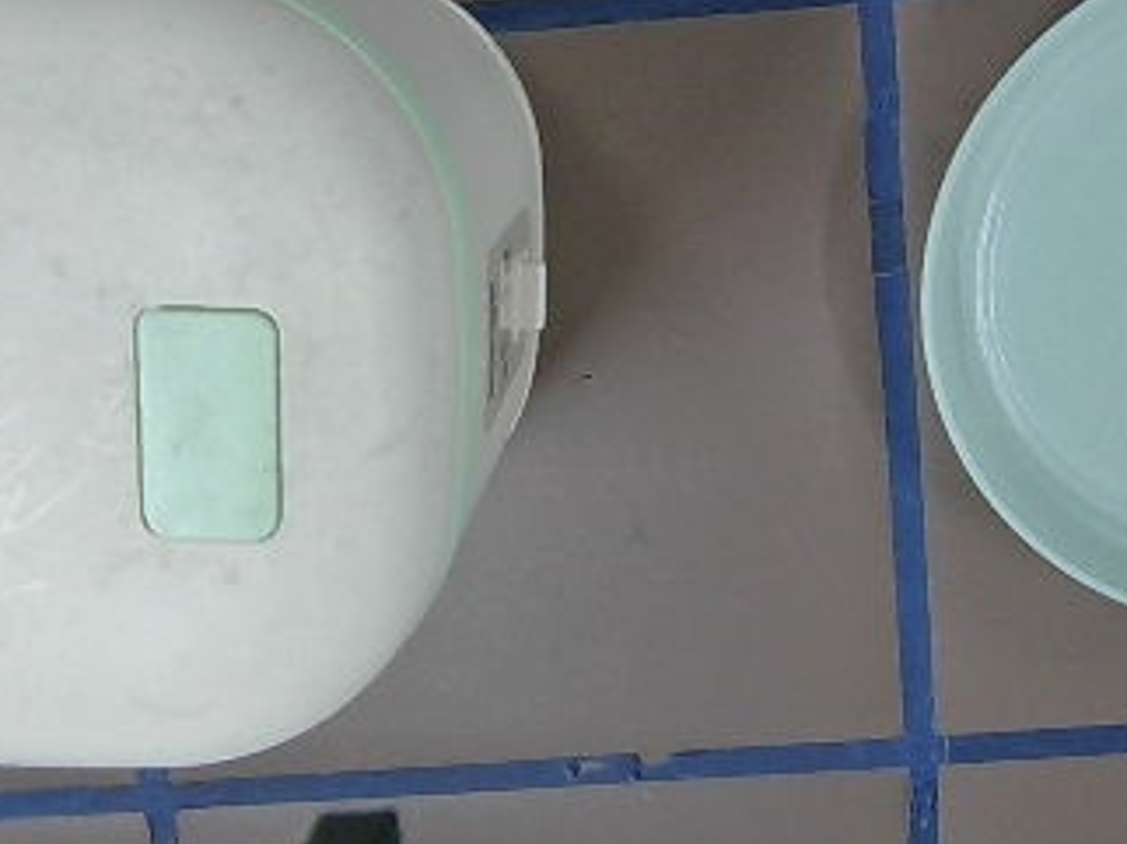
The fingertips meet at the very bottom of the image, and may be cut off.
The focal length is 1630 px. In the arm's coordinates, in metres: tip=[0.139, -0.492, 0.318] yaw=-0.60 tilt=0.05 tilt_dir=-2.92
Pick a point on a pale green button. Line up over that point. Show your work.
Pale green button: at (211, 485)
Going straight down, the gripper lands at: (844, 282)
Offset right in the image ≈ -0.119 m
Offset up in the image ≈ -0.004 m
Image right, in the arm's axes = (cos(yaw), sin(yaw)) = (cos(-0.60), sin(-0.60)) = (0.825, -0.565)
Image up, in the arm's axes = (-sin(yaw), cos(yaw)) = (0.565, 0.825)
Move = offset right × image right + offset up × image up = -0.119 × (0.825, -0.565) + (-0.004) × (0.565, 0.825) = (-0.100, 0.064) m
Goal = tip + move = (0.139, -0.492) + (-0.100, 0.064) = (0.039, -0.428) m
Length of the move = √((-0.100)² + 0.064²) = 0.119 m
Lined up to begin with (within 0.02 m)? 0.119 ≥ 0.02, so no
